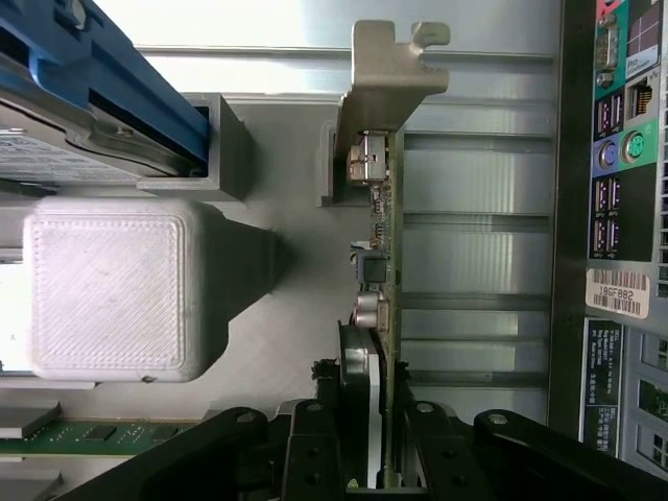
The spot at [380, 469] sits 12 cm from the camera.
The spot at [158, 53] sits 20 cm from the camera.
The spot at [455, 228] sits 21 cm from the camera.
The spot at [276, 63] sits 20 cm from the camera.
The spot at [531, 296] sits 21 cm from the camera.
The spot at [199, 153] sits 15 cm from the camera.
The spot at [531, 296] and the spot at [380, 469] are 13 cm apart.
